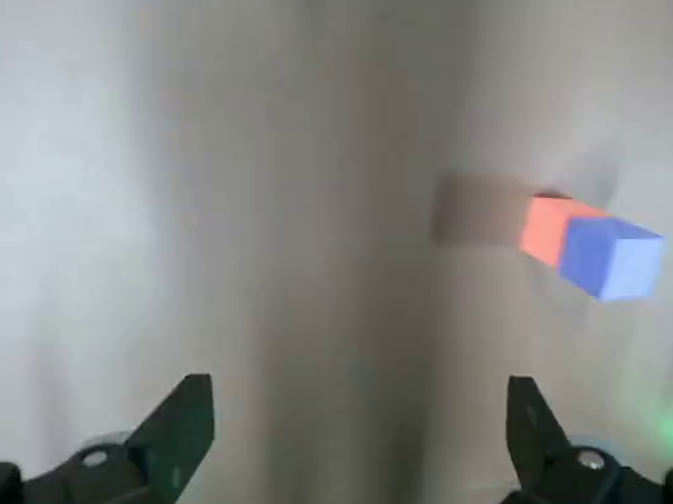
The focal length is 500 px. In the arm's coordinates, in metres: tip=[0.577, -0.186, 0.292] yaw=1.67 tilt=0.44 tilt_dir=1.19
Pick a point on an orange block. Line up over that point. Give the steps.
Orange block: at (548, 212)
Where the gripper would land: (248, 178)
Offset right in the picture ≈ 0.291 m
Offset up in the picture ≈ -0.059 m
Picture right, in the arm's axes = (cos(yaw), sin(yaw)) = (cos(1.67), sin(1.67)) = (-0.099, 0.995)
Picture up, in the arm's axes = (-sin(yaw), cos(yaw)) = (-0.995, -0.099)
Move = offset right · picture right + offset up · picture up = 0.291 · (-0.099, 0.995) + (-0.059) · (-0.995, -0.099) = (0.030, 0.295) m
Target = tip + move = (0.577, -0.186) + (0.030, 0.295) = (0.607, 0.109) m
Length of the move = √(0.030² + 0.295²) = 0.297 m
Already lined up (within 0.02 m)? 0.297 ≥ 0.02, so no
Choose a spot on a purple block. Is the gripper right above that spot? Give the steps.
Purple block: at (611, 257)
Where the gripper would land: (248, 178)
Offset right in the picture ≈ 0.287 m
Offset up in the picture ≈ -0.074 m
Picture right, in the arm's axes = (cos(yaw), sin(yaw)) = (cos(1.67), sin(1.67)) = (-0.099, 0.995)
Picture up, in the arm's axes = (-sin(yaw), cos(yaw)) = (-0.995, -0.099)
Move = offset right · picture right + offset up · picture up = 0.287 · (-0.099, 0.995) + (-0.074) · (-0.995, -0.099) = (0.045, 0.293) m
Target = tip + move = (0.577, -0.186) + (0.045, 0.293) = (0.622, 0.107) m
Length of the move = √(0.045² + 0.293²) = 0.296 m
Lined up (within 0.02 m)? 0.296 ≥ 0.02, so no
